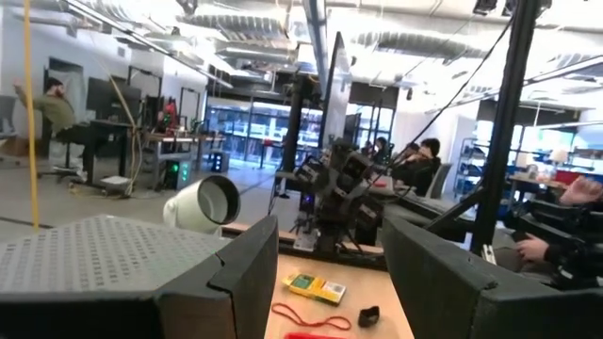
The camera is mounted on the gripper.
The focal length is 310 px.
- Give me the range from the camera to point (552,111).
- 180.8 inches from the camera.
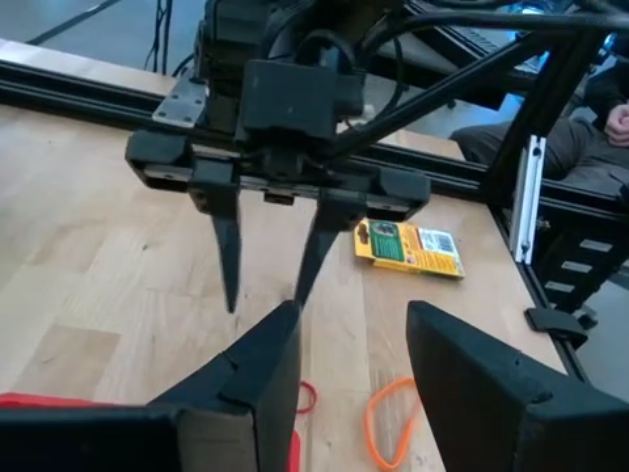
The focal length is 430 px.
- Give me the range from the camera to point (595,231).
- 22.6 inches from the camera.
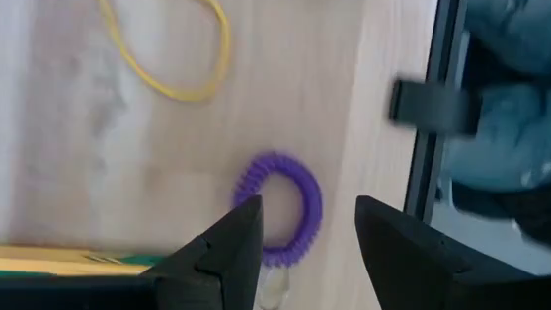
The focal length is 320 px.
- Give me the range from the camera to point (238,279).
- 2.8 inches from the camera.
